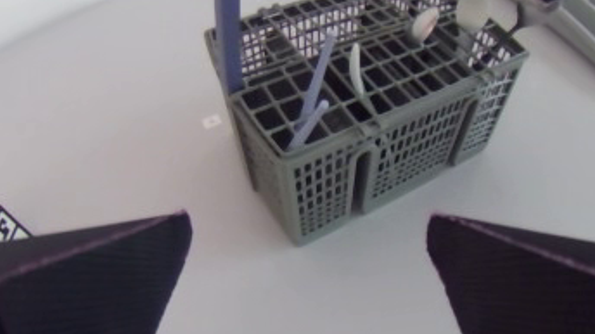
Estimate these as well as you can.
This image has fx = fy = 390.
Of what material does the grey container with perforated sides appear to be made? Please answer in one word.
Plastic
Estimate the true distance between the basket at (367,149) and the spot at (348,0).
14.4 cm
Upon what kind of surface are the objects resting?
A smooth, whitish surface
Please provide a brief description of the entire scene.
A grey, grid-topped basket with perforated sides stands on a pale surface and holds several utensils and slender blue-purple items. Two dark gripper fingers extend into view from the lower left and lower right. Part of a black-and-white printed marker is visible at the left edge.
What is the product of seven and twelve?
Eighty-four
